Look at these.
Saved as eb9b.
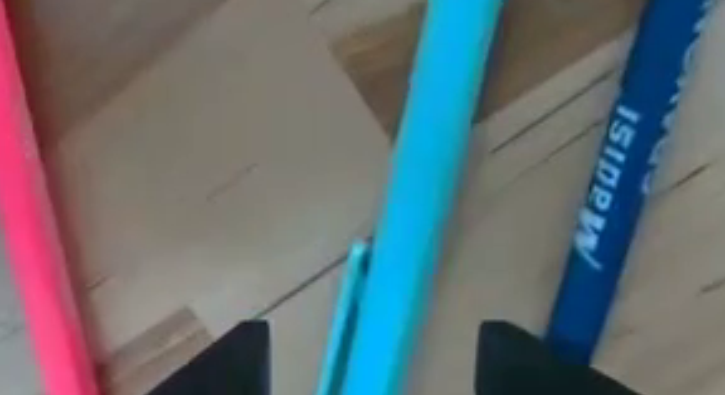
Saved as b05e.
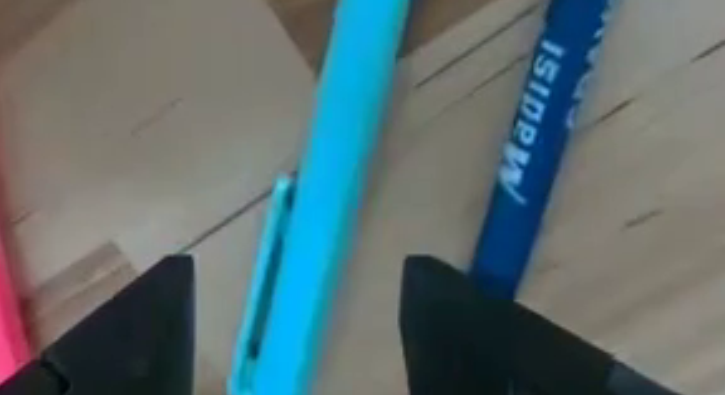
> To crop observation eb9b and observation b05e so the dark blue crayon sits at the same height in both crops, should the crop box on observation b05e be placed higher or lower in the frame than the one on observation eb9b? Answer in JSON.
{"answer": "higher"}
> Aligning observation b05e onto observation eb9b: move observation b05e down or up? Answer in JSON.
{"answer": "down"}
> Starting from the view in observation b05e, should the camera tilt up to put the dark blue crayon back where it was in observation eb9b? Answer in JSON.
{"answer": "yes"}
